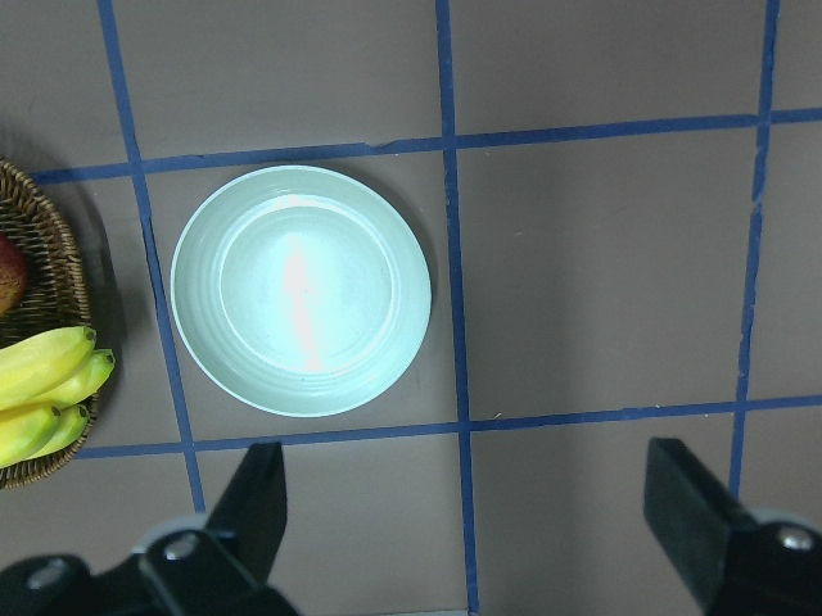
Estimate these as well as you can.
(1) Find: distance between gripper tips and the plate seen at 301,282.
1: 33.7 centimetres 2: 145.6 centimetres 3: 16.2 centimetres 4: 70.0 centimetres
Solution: 1: 33.7 centimetres
